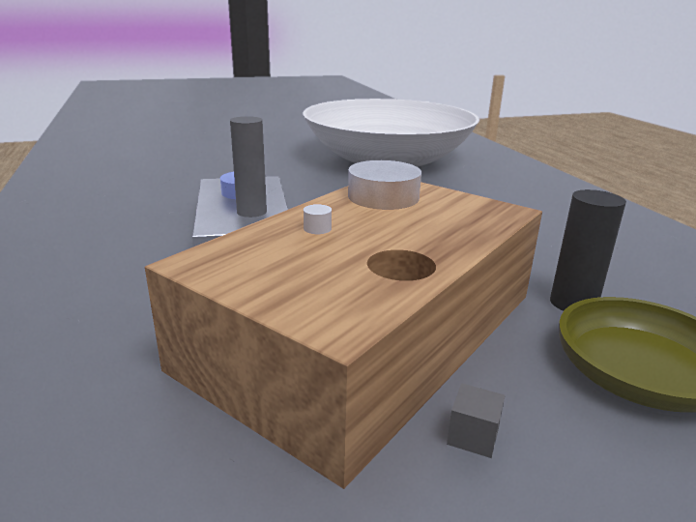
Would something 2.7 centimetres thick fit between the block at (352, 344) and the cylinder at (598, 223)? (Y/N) N
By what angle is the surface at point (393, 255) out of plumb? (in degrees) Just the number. 0
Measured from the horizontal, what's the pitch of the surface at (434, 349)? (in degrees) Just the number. 90
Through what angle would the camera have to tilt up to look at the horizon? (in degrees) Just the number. 26
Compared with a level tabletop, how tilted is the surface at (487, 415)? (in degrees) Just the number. 1
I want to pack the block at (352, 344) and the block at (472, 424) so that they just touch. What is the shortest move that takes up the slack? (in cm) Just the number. 1.4
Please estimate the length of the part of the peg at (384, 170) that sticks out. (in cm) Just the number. 1.6
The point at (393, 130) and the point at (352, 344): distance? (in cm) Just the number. 49.1
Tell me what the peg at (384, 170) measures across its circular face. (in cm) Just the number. 4.0
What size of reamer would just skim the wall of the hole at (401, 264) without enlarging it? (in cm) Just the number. 2.9
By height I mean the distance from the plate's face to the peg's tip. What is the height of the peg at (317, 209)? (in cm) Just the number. 1.0
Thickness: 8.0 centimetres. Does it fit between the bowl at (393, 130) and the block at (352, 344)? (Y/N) Y
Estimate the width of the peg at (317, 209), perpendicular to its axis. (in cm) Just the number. 1.4
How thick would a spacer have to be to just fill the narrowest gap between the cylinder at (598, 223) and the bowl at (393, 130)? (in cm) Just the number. 20.9
